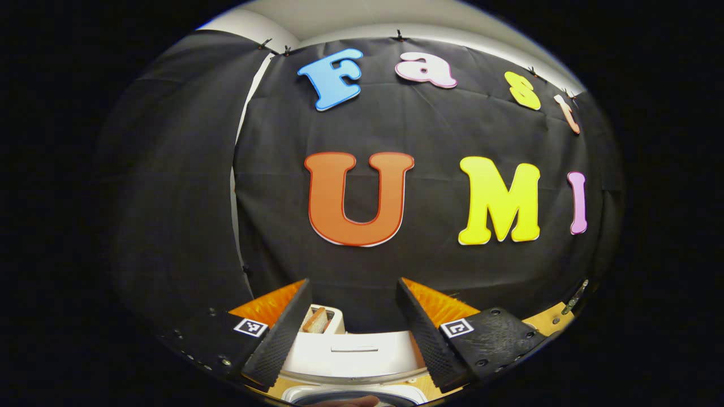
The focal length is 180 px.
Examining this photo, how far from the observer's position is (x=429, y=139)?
0.48 m

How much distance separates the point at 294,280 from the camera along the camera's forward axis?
52.2cm

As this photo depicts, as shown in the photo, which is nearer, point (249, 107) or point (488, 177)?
point (488, 177)

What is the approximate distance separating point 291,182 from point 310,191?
0.241ft

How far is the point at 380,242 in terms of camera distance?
505 millimetres

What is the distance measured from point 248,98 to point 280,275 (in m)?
0.82

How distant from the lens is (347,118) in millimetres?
499

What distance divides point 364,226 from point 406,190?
16.6 cm

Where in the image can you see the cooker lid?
[354, 354]

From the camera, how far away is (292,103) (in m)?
0.51

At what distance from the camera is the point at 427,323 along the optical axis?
75 mm

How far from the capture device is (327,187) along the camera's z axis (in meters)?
0.51

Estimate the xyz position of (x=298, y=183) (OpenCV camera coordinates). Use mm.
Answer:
(-198, -80, 520)

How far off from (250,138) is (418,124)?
57.4 centimetres

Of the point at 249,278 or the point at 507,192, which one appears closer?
the point at 507,192

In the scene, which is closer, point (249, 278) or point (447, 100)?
point (447, 100)

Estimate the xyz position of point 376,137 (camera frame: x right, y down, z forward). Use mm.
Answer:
(41, -235, 496)

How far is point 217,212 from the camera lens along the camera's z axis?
17.30 inches
